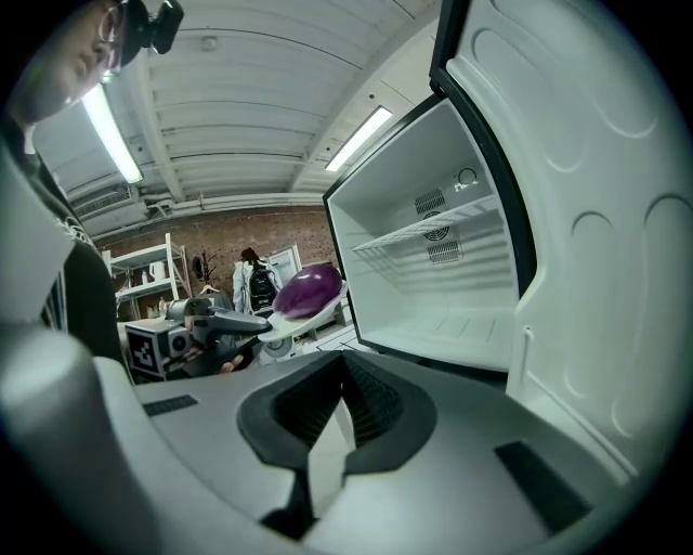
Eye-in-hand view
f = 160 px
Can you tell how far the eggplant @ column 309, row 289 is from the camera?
~170 millimeters
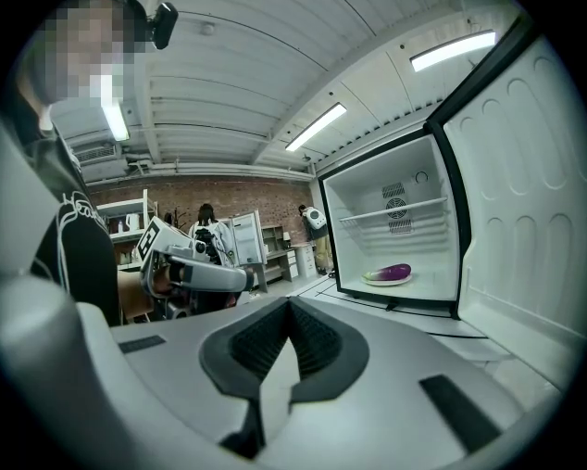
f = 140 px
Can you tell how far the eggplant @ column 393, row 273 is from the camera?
~401 millimeters
